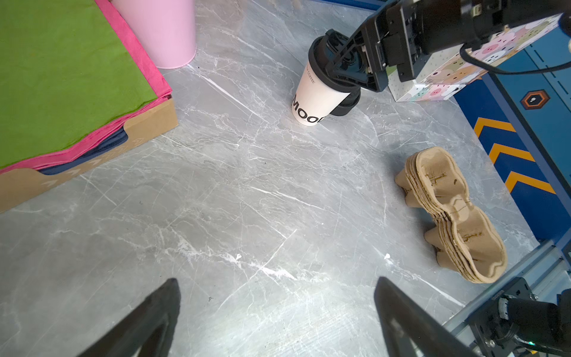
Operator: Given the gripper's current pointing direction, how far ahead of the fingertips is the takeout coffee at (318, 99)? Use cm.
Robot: 25.0cm
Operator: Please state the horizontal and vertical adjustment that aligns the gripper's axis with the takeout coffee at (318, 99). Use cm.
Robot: Right by 6.3cm, then up by 4.9cm
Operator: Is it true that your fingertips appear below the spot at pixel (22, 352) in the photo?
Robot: No
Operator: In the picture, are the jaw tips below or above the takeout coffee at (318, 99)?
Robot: Below
